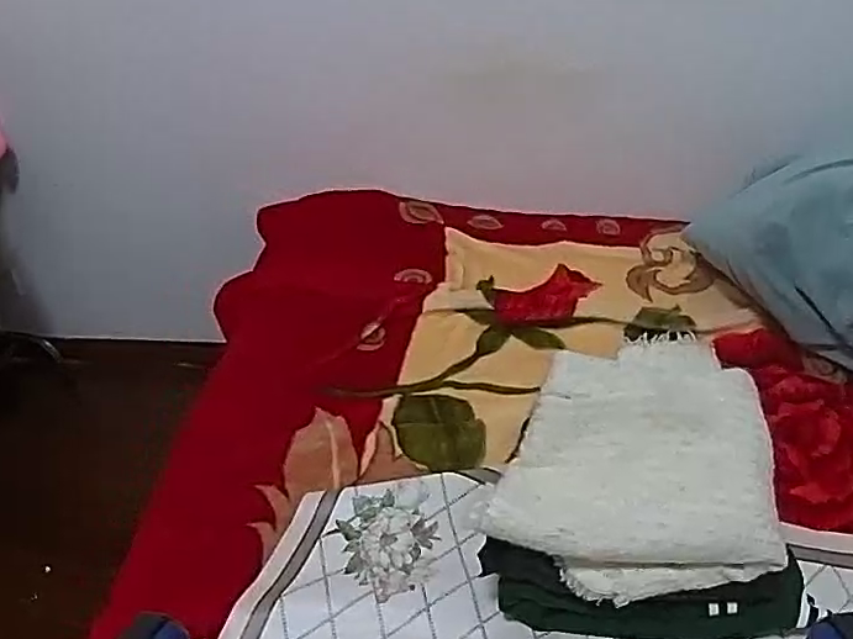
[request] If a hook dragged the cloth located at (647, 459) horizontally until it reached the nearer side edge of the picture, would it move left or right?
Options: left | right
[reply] right
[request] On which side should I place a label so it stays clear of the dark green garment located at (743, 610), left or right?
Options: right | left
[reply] left
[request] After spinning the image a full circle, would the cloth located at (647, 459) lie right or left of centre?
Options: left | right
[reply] right
